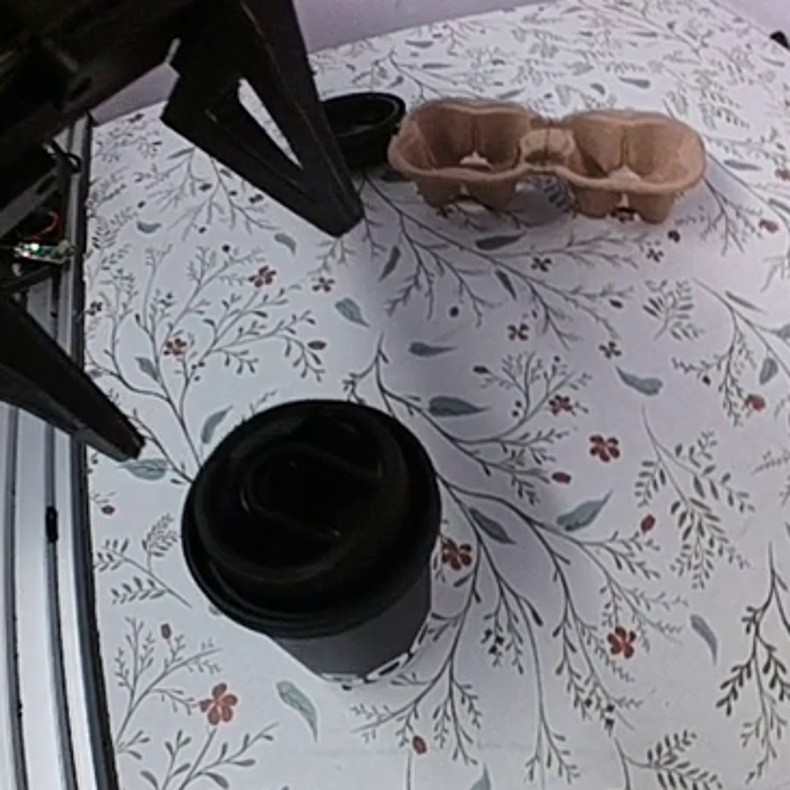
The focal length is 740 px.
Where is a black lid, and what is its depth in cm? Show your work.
Location: (311, 510)
Edges: (311, 402), (311, 635)
Span in pixels = 635 - 402 = 233 px
True span ≈ 7.9 cm
Distance from the camera = focal length * true span / span in pixels = 740 * 7.9 / 233 = 25.1 cm
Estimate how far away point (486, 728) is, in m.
0.30
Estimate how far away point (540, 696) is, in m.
0.30
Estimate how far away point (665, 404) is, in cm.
37.6
